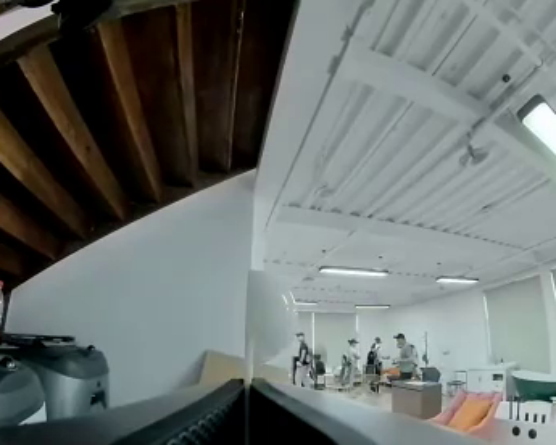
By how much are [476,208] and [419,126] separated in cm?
164.2

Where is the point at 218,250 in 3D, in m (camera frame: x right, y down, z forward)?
(-0.408, 0.189, 1.633)

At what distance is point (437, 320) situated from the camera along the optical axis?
4.621 meters

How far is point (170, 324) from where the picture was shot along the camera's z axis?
1331 millimetres

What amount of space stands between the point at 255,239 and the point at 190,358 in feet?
3.203

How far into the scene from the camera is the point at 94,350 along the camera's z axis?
2.871ft

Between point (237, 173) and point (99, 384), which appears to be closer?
point (99, 384)

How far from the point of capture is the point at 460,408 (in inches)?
77.83

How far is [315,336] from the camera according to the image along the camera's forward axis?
458.4cm

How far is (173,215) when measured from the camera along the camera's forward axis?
1.615 m

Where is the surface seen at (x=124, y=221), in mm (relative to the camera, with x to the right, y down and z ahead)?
(-1005, -32, 1441)

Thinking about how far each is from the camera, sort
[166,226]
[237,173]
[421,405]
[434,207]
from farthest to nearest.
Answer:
[421,405]
[434,207]
[237,173]
[166,226]

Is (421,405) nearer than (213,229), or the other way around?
(213,229)

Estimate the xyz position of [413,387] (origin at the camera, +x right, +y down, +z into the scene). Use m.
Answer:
(2.360, 2.655, 3.284)

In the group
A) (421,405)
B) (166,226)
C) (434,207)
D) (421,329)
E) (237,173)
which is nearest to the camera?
(166,226)

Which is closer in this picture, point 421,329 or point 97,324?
point 97,324

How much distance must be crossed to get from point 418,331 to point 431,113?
486.9 cm

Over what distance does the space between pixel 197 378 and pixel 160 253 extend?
0.840m

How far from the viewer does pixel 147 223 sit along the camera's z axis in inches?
60.31

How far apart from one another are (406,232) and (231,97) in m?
2.678

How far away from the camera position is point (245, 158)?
187.6 cm

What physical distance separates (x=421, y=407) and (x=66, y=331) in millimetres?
4650

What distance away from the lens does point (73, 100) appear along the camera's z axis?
2.566ft
